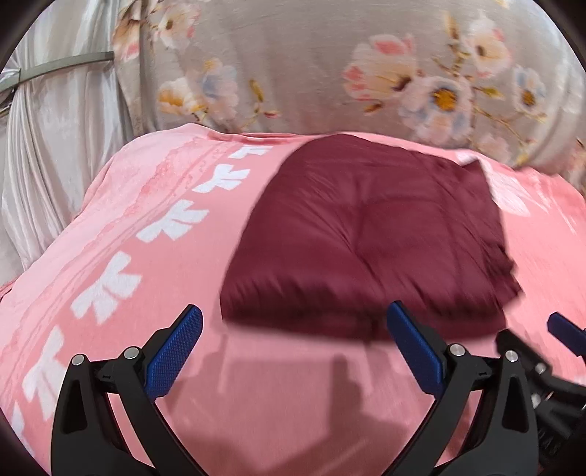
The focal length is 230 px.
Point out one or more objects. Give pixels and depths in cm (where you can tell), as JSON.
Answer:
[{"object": "grey floral-print cloth", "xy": [311, 66], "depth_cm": 40.3}, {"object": "pink blanket", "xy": [146, 204], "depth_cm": 38.1}, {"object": "dark maroon garment", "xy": [370, 234], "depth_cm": 14.5}, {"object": "pale satin curtain", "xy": [55, 147]}]

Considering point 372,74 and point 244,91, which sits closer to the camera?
point 372,74

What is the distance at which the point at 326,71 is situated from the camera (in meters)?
0.407

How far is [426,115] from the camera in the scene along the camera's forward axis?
43.6 cm

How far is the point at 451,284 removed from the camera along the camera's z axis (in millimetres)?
111

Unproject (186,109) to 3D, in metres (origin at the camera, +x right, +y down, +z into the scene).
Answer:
(-0.314, -0.384, 0.537)

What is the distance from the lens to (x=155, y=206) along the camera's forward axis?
37.5 centimetres

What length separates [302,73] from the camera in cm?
42.3

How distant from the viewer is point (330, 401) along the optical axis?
11.6cm

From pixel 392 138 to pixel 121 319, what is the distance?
2.096 ft

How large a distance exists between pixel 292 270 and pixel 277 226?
42 millimetres

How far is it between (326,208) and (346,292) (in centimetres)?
7.4

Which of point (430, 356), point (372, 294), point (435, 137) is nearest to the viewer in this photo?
point (430, 356)

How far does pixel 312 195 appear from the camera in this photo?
0.186 meters

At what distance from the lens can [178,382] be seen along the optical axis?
128 millimetres

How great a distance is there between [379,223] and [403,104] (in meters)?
0.472

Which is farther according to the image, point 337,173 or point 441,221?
point 337,173

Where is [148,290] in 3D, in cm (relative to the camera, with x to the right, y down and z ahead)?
(-15.7, 5.6, 20.6)
